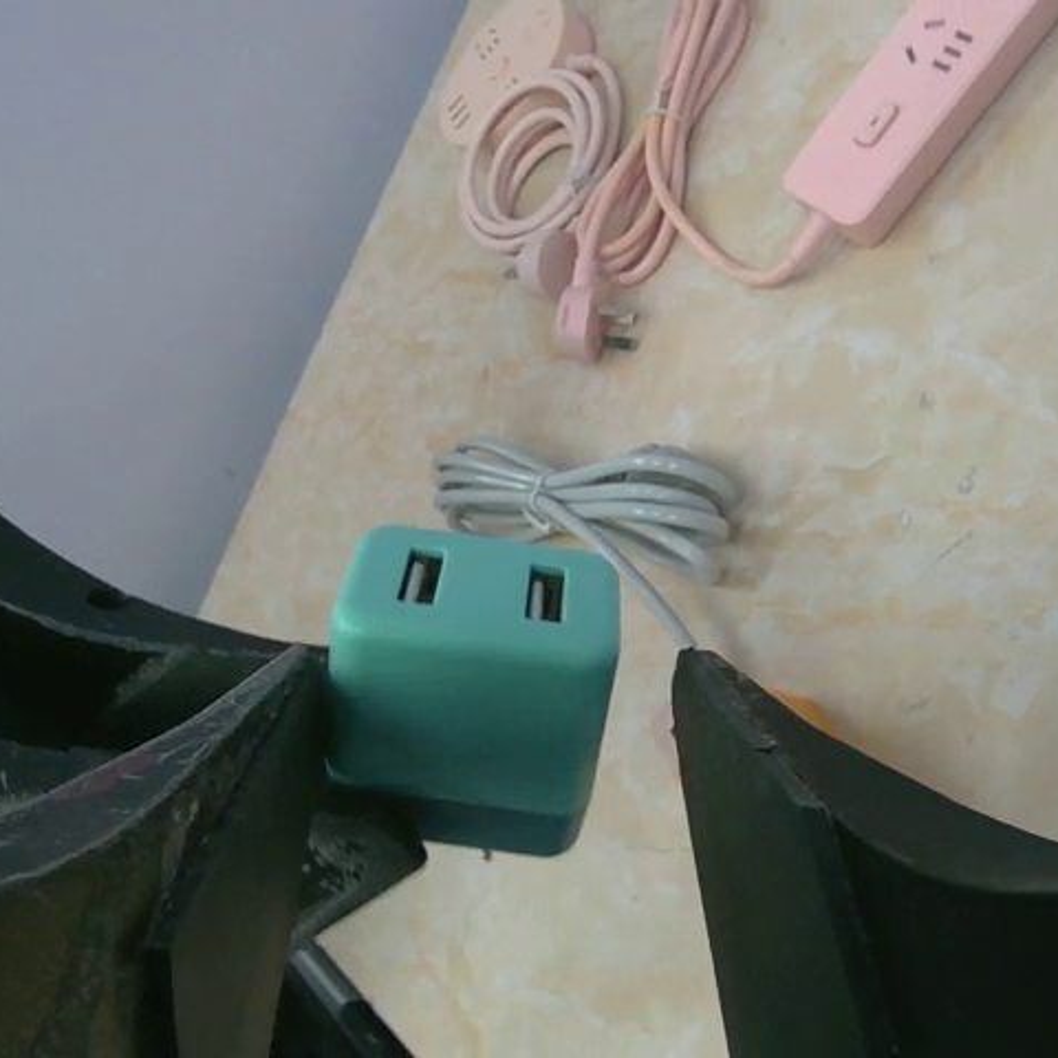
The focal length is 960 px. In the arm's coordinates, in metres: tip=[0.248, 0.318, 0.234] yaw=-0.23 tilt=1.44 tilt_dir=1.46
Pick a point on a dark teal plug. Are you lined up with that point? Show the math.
Dark teal plug: at (474, 618)
Going straight down, the gripper lands at: (506, 666)
Error right in the picture ≈ 0.012 m, ignoring height (the point only appears left of the landing spot because of the viewpoint)
Error up in the picture ≈ -0.001 m
Picture right, in the arm's axes = (cos(yaw), sin(yaw)) = (cos(-0.23), sin(-0.23)) = (0.974, -0.228)
Picture up, in the arm's axes = (-sin(yaw), cos(yaw)) = (0.228, 0.974)
Move = error right * picture right + error up * picture up = 0.012 * (0.974, -0.228) + (-0.001) * (0.228, 0.974) = (0.011, -0.004) m
New position = tip + move = (0.248, 0.318) + (0.011, -0.004) = (0.259, 0.314) m
Distance to move = sqrt(0.011^2 + (-0.004)^2) = 0.012 m
Lined up (within 0.02 m)? 0.012 < 0.02, so yes
